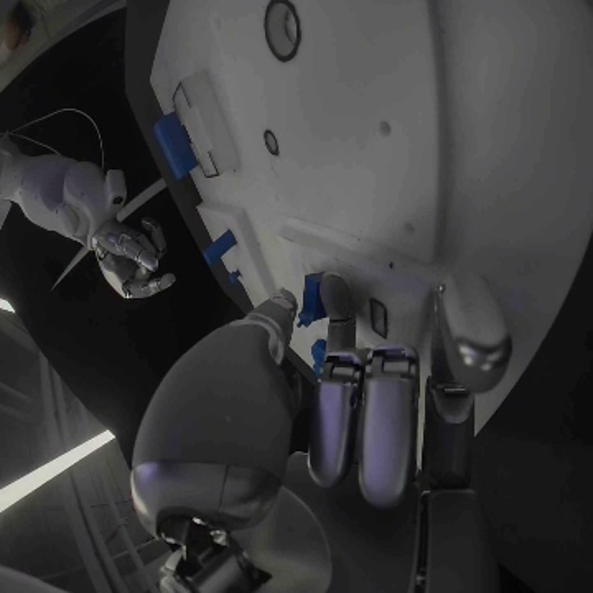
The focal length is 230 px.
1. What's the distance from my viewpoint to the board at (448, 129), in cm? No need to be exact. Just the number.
5
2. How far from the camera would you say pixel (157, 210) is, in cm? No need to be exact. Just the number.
103
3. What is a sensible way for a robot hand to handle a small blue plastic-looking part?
Pinch it gently between fingertips.
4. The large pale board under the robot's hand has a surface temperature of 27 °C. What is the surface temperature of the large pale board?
27 °C
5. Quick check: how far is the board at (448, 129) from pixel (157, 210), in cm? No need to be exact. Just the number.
130
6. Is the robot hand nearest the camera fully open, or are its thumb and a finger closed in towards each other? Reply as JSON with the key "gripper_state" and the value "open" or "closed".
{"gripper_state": "closed"}
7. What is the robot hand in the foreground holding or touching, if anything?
It has a small blue part between its thumb and a finger.
